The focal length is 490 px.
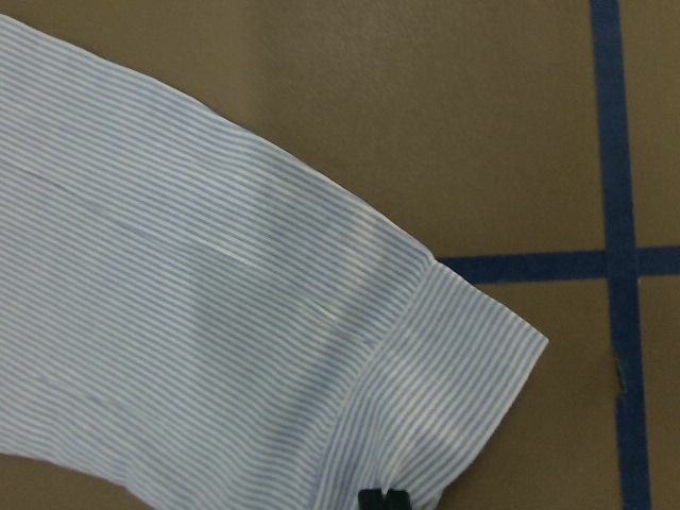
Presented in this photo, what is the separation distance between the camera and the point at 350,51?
177mm

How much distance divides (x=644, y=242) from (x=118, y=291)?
0.616ft

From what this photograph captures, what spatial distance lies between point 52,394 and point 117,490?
0.04 m

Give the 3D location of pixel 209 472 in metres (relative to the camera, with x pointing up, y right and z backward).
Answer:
(-0.078, -0.047, -0.175)

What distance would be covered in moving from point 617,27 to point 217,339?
0.589 ft

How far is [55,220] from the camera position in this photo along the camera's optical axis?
18.4 centimetres

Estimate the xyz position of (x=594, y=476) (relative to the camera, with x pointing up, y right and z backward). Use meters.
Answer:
(-0.077, 0.087, -0.168)

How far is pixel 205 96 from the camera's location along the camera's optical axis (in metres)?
0.18

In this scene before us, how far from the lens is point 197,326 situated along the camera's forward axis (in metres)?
0.18

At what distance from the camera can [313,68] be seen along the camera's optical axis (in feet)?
0.58

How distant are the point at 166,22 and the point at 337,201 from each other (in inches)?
3.64

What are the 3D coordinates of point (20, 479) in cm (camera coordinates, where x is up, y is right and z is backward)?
(-8.5, -12.0, -18.3)

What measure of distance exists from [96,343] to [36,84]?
0.330 feet

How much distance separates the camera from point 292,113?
178mm

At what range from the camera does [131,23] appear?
0.18 meters

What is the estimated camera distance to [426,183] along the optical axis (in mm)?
174

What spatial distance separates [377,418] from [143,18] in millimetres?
167

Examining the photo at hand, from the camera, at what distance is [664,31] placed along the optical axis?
0.17 m
